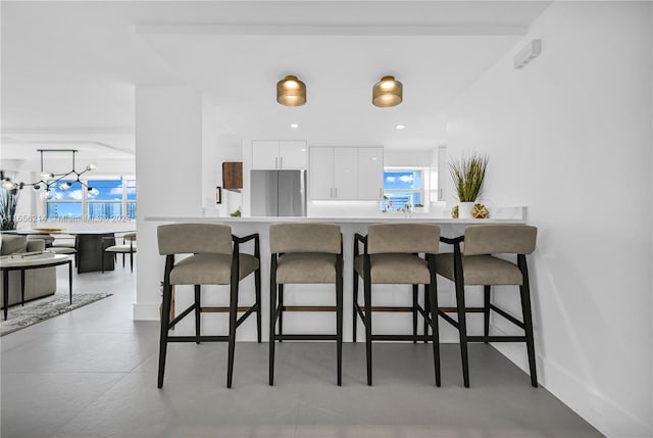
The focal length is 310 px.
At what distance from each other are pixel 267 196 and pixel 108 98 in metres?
2.46

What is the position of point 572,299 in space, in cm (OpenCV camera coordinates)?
(136, 45, 170)

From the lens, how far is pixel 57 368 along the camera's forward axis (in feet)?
6.91

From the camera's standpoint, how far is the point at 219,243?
188 centimetres

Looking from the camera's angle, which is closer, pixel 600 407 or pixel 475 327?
pixel 600 407

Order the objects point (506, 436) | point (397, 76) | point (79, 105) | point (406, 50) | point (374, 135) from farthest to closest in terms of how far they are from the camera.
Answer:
point (374, 135) > point (79, 105) > point (397, 76) > point (406, 50) > point (506, 436)

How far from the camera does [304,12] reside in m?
2.02

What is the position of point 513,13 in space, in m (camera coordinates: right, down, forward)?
(1.23, -1.35, 2.02)

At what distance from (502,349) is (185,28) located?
330 centimetres

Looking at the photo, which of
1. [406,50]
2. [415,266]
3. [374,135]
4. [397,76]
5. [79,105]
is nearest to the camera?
[415,266]

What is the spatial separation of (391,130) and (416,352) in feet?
10.9

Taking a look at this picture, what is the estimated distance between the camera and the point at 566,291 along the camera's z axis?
175 centimetres

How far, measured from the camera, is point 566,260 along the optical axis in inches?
68.9

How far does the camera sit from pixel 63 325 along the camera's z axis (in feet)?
9.55

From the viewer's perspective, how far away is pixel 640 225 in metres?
1.35

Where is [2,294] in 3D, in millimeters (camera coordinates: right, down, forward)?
(-3451, 804, 3270)

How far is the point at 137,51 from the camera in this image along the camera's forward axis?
2.49m

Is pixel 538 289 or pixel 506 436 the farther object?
pixel 538 289

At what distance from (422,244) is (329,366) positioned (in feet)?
3.48

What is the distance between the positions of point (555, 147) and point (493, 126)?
80cm

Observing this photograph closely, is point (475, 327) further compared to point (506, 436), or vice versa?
point (475, 327)

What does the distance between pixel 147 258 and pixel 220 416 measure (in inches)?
80.5

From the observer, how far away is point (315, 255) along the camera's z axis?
2.09 m
